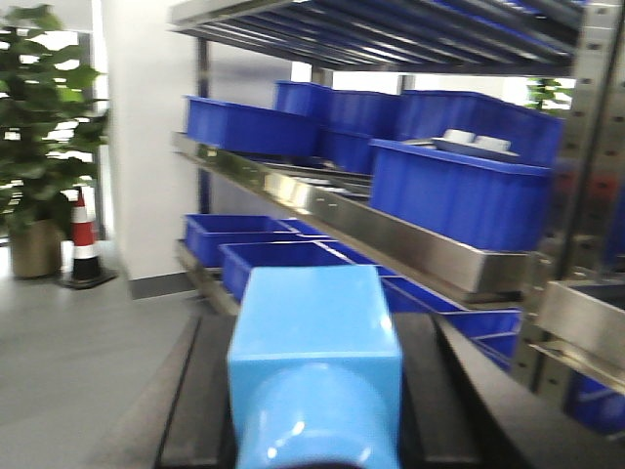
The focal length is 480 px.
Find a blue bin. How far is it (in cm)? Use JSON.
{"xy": [486, 204], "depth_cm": 84.2}
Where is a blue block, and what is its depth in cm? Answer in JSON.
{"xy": [315, 352], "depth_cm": 8.4}
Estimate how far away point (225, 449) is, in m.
0.078
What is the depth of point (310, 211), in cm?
134.6
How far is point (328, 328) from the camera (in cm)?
9.1
